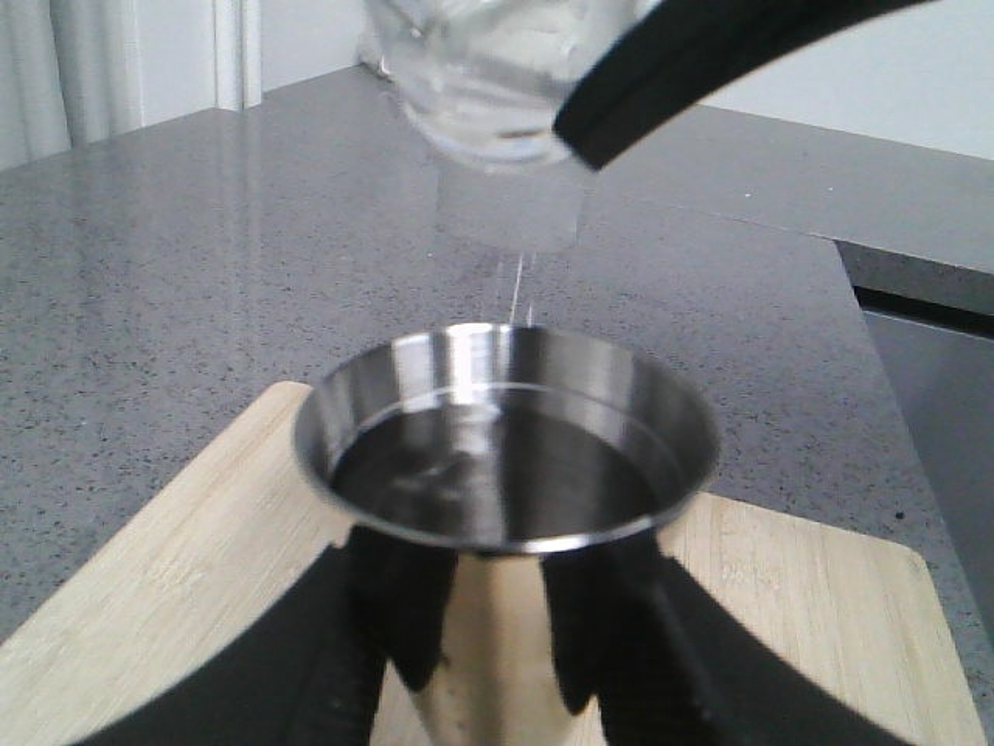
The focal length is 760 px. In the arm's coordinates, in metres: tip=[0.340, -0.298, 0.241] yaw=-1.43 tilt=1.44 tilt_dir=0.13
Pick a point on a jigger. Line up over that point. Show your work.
Jigger: pixel (505, 468)
Where the gripper would land: (495, 559)
Gap right in the image ≈ 0.000 m
Gap up in the image ≈ -0.002 m
Image right, in the arm's axes = (cos(yaw), sin(yaw)) = (cos(-1.43), sin(-1.43)) = (0.140, -0.990)
Image up, in the arm's axes = (-sin(yaw), cos(yaw)) = (0.990, 0.140)
Move = gap right * image right + gap up * image up = 0.000 * (0.140, -0.990) + (-0.002) * (0.990, 0.140) = (-0.002, 0.000) m
Target = tip + move = (0.340, -0.298) + (-0.002, 0.000) = (0.338, -0.298) m
Distance to move = sqrt((-0.002)^2 + 0.000^2) = 0.002 m
Lined up to begin with (within 0.02 m)? 0.002 < 0.02, so yes
